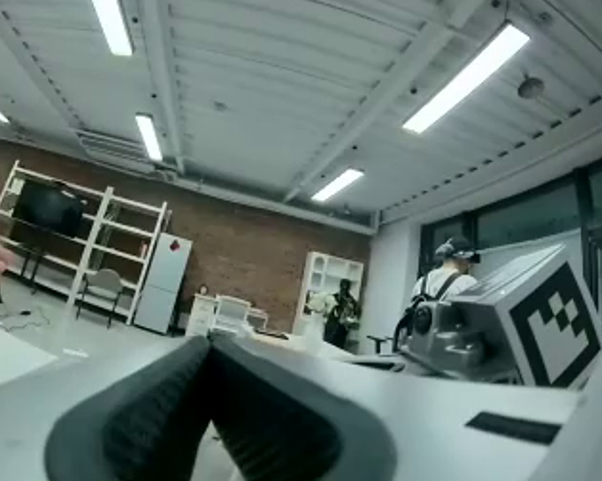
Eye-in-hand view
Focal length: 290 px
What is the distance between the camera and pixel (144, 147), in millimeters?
3926 mm
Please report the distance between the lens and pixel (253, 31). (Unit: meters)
1.861 m
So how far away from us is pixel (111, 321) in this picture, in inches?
136.4 in
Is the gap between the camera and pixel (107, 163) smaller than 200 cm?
no
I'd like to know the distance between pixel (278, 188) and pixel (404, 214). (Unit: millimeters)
2123 mm
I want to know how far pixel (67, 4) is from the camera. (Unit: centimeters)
140.0 cm
